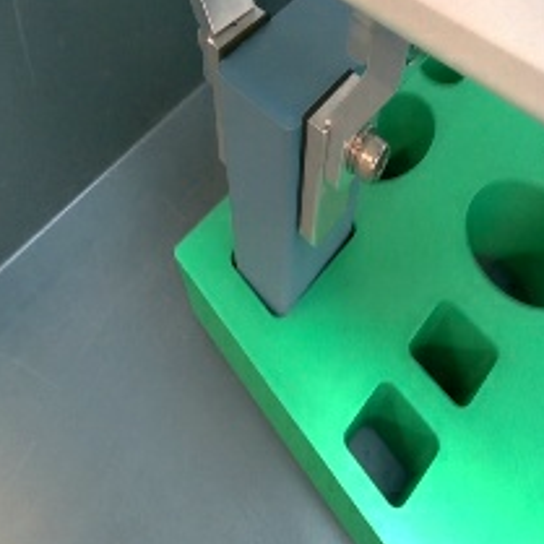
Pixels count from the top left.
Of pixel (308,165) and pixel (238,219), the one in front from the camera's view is pixel (308,165).
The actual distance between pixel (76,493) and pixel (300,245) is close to 14 centimeters.
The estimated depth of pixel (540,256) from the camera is 21 centimeters.
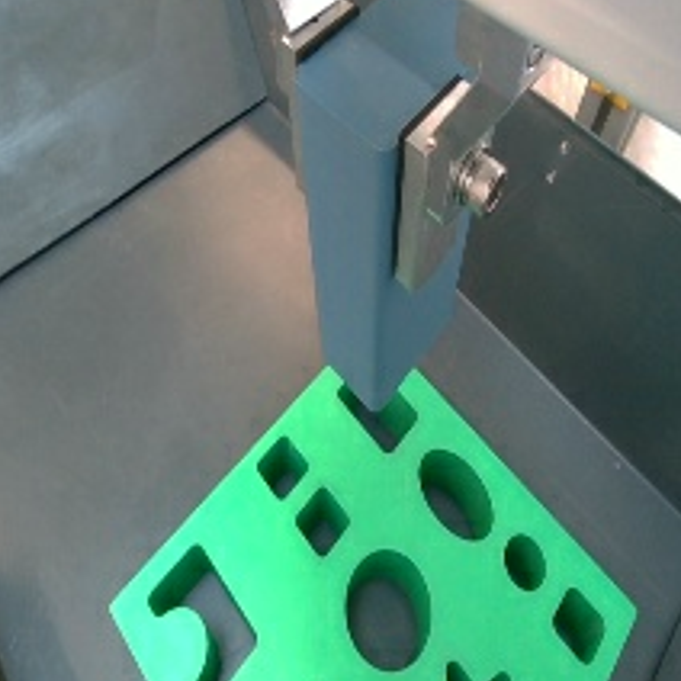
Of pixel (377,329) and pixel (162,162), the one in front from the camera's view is pixel (377,329).
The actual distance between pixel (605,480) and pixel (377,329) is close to 32 centimeters.
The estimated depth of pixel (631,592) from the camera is 37 centimeters.
